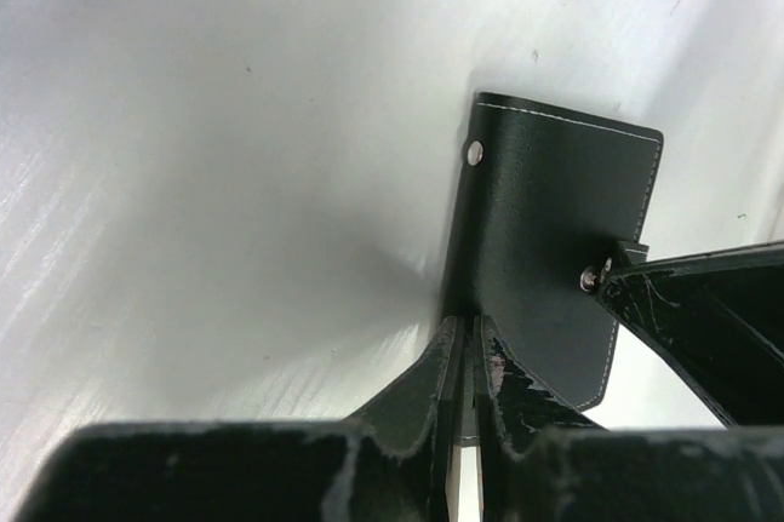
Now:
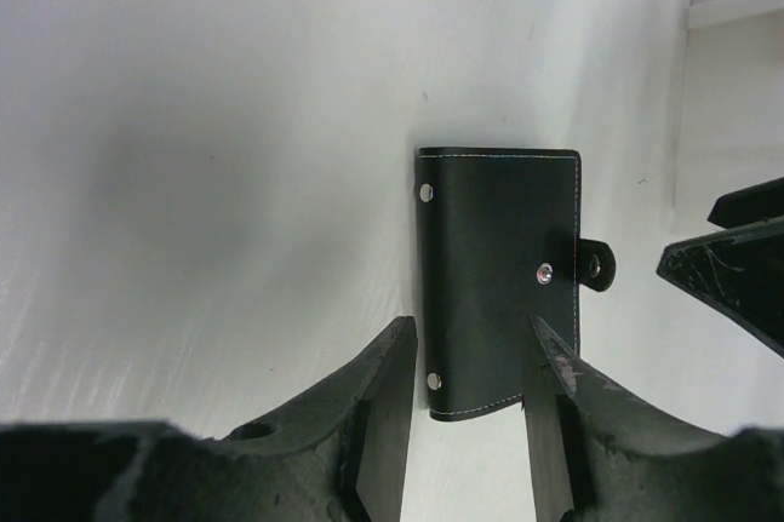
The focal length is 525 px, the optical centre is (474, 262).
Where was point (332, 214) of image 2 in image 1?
[357, 156]
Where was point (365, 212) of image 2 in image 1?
[400, 164]
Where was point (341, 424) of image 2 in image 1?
on the gripper
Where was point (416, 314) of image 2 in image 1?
[431, 304]
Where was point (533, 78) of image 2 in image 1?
[650, 54]
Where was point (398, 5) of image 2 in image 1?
out of view
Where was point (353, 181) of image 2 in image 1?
[395, 120]
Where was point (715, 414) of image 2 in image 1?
hidden
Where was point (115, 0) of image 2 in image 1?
out of view
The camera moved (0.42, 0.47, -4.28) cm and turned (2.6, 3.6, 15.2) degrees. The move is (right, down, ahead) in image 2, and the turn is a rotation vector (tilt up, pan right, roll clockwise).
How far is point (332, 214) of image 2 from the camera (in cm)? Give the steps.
In image 1: (357, 156)
Lens distortion: small
Without the rotation = (357, 156) rotated by (-2.6, -3.6, -15.2) degrees = (302, 218)
Disparity in x = 302 - 332 = -30 px
Pixels from centre = 302 - 474 = -172 px
Depth = (focal length * move right - pixels from centre * move ahead) / disparity = (525 * 0.42 - (-172) * (-4.28)) / (-30) = (220.5 - 736.16) / (-30) = -515.66 / (-30) = 17.2 cm
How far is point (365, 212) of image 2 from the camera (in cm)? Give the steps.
In image 1: (400, 164)
Lens distortion: small
Without the rotation = (400, 164) rotated by (-2.6, -3.6, -15.2) degrees = (347, 214)
Disparity in x = 347 - 365 = -18 px
Pixels from centre = 347 - 474 = -127 px
Depth = (focal length * move right - pixels from centre * move ahead) / disparity = (525 * 0.42 - (-127) * (-4.28)) / (-18) = (220.5 - 543.56) / (-18) = -323.06 / (-18) = 17.9 cm
